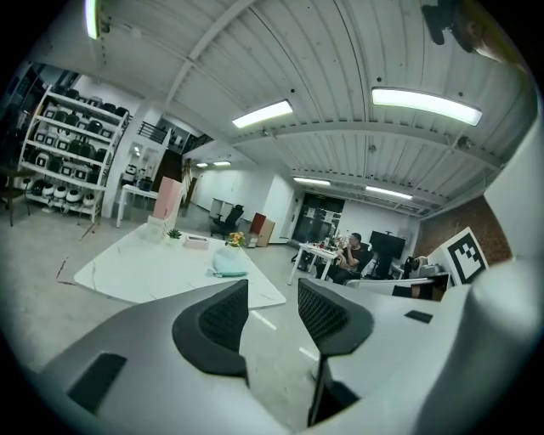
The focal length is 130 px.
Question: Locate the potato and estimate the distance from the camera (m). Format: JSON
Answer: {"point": null, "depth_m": null}

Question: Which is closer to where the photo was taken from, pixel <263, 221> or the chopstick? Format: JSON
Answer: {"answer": null}

Question: Locate a person with one point. Format: JSON
Answer: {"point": [350, 255]}

